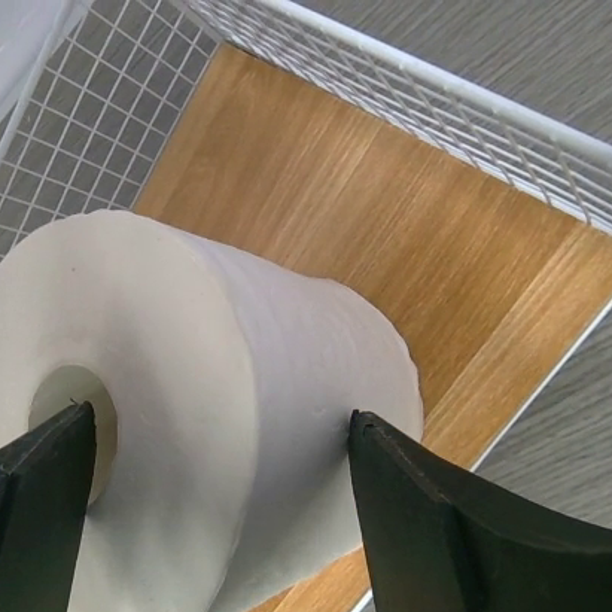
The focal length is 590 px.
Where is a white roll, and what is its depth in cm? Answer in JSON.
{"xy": [222, 365], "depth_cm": 11.8}
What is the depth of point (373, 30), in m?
0.23
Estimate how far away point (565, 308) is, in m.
0.17
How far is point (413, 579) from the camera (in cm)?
9.9
